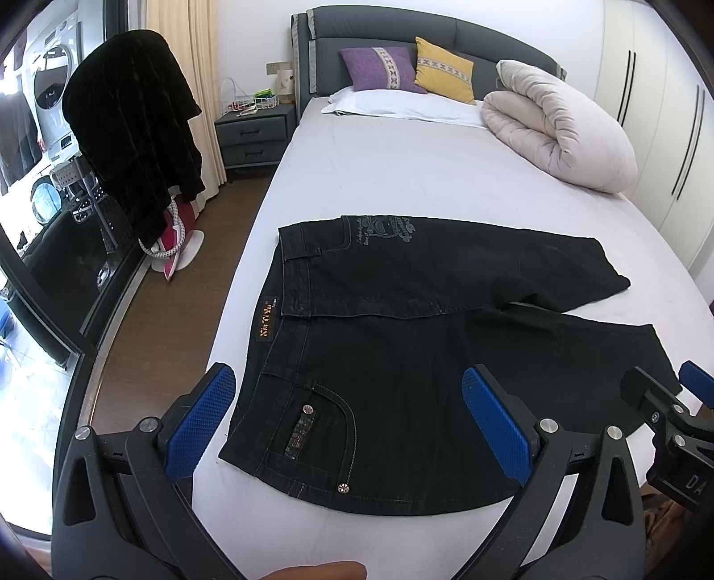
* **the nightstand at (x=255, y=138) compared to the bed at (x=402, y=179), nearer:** The bed.
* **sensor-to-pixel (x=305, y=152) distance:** 80 centimeters.
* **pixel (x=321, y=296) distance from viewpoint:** 35 centimeters.
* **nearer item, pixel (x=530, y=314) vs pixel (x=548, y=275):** Pixel (x=530, y=314).
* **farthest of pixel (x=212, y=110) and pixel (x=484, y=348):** Pixel (x=212, y=110).
